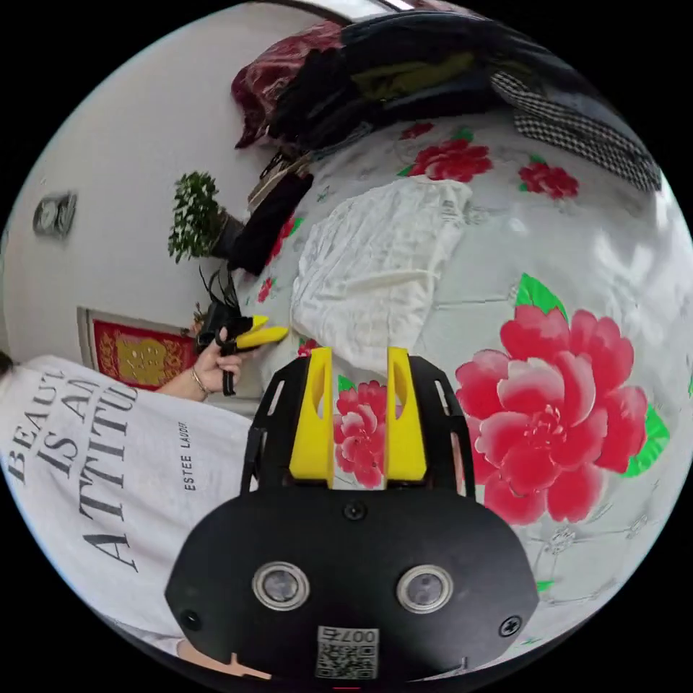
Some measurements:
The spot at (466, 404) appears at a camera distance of 16.3cm.
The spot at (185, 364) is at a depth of 160.0cm.
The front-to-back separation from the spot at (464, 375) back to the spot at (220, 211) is 48.8cm.
